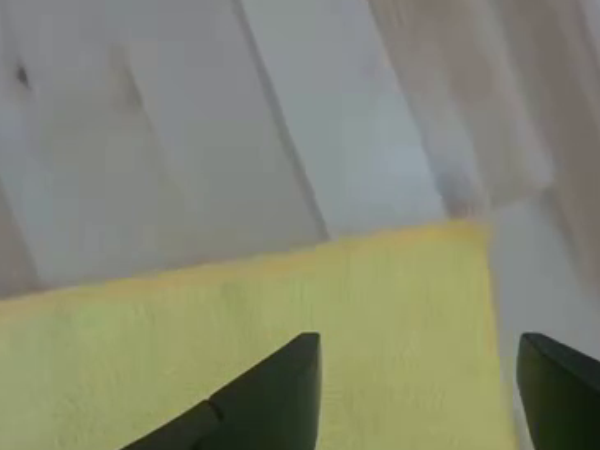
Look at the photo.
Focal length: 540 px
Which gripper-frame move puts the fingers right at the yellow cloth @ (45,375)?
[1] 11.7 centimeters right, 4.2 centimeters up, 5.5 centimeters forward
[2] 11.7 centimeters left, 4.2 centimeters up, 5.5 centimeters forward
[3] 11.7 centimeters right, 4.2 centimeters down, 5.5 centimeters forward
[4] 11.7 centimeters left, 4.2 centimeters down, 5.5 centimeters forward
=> 4
